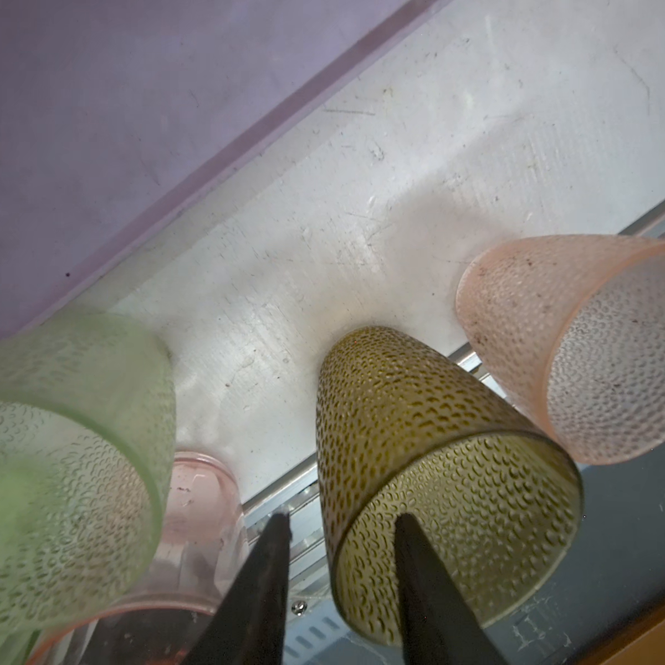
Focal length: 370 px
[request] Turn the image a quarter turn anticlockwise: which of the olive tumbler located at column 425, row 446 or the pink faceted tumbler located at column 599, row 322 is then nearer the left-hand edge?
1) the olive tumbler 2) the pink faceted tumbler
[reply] 2
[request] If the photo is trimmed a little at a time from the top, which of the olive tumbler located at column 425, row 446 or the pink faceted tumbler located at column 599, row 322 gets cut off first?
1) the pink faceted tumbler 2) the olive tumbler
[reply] 1
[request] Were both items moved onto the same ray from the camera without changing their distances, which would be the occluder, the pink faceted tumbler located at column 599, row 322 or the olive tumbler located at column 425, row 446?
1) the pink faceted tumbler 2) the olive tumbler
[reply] 2
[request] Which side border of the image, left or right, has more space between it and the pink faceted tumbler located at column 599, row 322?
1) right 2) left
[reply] 2
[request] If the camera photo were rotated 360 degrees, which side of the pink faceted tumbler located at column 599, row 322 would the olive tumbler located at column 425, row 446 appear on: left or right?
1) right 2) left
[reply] 2
